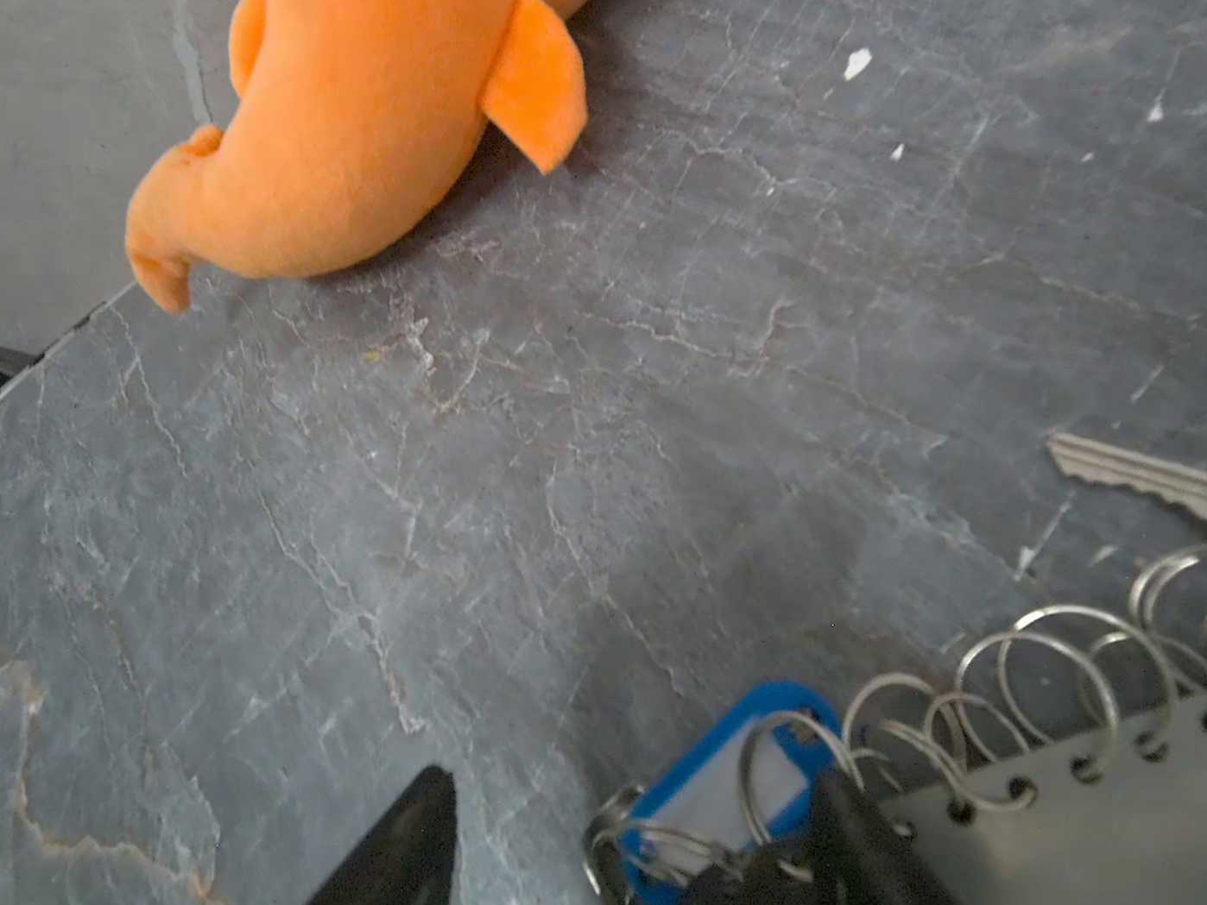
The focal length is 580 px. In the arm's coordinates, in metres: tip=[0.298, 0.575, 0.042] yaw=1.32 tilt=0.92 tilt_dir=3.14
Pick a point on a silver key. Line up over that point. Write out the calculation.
Silver key: at (1169, 481)
Going straight down, the gripper lands at: (663, 782)
Gap right in the image ≈ 0.098 m
Gap up in the image ≈ 0.049 m
Image right, in the arm's axes = (cos(yaw), sin(yaw)) = (cos(1.32), sin(1.32)) = (0.248, 0.969)
Image up, in the arm's axes = (-sin(yaw), cos(yaw)) = (-0.969, 0.248)
Move = gap right × image right + gap up × image up = 0.098 × (0.248, 0.969) + 0.049 × (-0.969, 0.248) = (-0.023, 0.107) m
Goal = tip + move = (0.298, 0.575) + (-0.023, 0.107) = (0.275, 0.682) m
Distance to move = √((-0.023)² + 0.107²) = 0.109 m
Lined up already (within 0.02 m)? 0.109 ≥ 0.02, so no
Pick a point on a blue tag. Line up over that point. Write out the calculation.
Blue tag: at (776, 698)
Going straight down, the gripper lands at: (663, 782)
Gap right in the image ≈ 0.023 m
Gap up in the image ≈ 0.014 m
Image right, in the arm's axes = (cos(yaw), sin(yaw)) = (cos(1.32), sin(1.32)) = (0.248, 0.969)
Image up, in the arm's axes = (-sin(yaw), cos(yaw)) = (-0.969, 0.248)
Move = gap right × image right + gap up × image up = 0.023 × (0.248, 0.969) + 0.014 × (-0.969, 0.248) = (-0.008, 0.026) m
Goal = tip + move = (0.298, 0.575) + (-0.008, 0.026) = (0.290, 0.601) m
Distance to move = √((-0.008)² + 0.026²) = 0.027 m
Lined up already (within 0.02 m)? 0.027 ≥ 0.02, so no
